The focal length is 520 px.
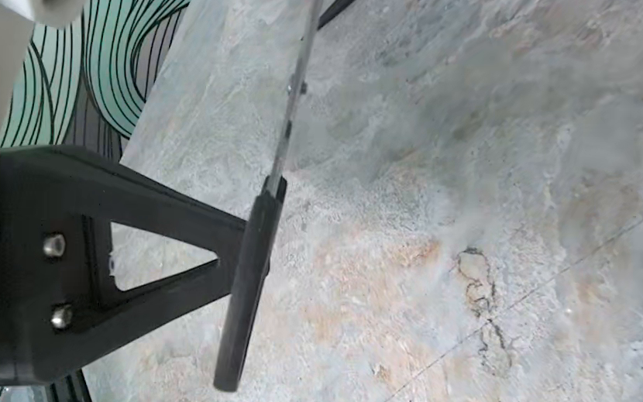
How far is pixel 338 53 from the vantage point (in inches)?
13.47

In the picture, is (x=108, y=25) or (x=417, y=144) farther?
(x=108, y=25)

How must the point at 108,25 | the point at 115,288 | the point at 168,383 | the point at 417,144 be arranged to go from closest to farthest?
the point at 115,288, the point at 417,144, the point at 168,383, the point at 108,25

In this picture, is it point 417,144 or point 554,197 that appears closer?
point 554,197

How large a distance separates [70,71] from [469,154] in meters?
0.47

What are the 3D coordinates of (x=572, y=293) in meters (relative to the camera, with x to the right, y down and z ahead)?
(0.097, 0.033, 0.199)

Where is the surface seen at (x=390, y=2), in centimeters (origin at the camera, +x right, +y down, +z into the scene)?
(4.2, -10.9, 31.8)

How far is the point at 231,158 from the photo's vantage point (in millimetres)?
402

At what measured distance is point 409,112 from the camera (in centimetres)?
28.4

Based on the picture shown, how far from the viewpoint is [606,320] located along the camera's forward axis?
0.616 feet

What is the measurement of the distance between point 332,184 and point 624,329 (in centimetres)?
17.1

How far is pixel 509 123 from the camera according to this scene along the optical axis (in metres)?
0.24

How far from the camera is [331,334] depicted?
0.919ft

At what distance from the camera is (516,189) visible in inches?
8.96

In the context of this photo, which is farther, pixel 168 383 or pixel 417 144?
pixel 168 383

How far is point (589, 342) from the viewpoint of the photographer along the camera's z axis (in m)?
0.19

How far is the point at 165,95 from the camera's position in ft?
1.72

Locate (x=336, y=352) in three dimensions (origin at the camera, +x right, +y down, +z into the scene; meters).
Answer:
(0.009, 0.075, 0.274)

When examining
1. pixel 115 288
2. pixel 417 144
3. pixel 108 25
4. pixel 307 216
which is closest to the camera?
pixel 115 288

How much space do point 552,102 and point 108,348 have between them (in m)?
0.20

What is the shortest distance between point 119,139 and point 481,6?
0.46 meters

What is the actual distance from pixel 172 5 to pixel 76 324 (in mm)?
502

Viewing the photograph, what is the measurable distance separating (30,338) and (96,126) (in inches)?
18.86
